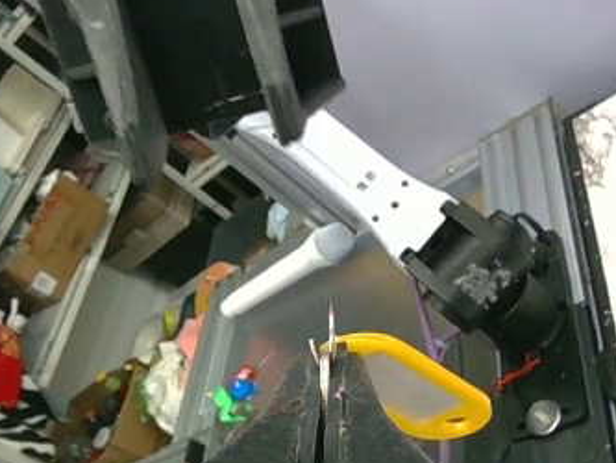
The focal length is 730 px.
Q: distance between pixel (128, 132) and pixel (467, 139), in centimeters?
About 72.2 centimeters, straight-line.
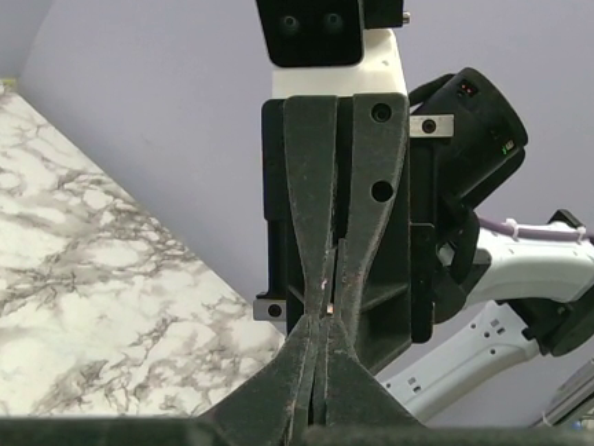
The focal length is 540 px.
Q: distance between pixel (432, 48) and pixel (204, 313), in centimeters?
About 49.4 centimeters, straight-line.
